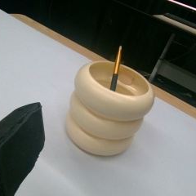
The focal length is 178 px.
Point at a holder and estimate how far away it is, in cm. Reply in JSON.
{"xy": [109, 112], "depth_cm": 19.3}
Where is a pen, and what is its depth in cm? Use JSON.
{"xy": [115, 69], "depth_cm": 24.3}
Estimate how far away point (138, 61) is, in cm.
215.7
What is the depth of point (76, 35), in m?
1.590
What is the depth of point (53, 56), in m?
0.429
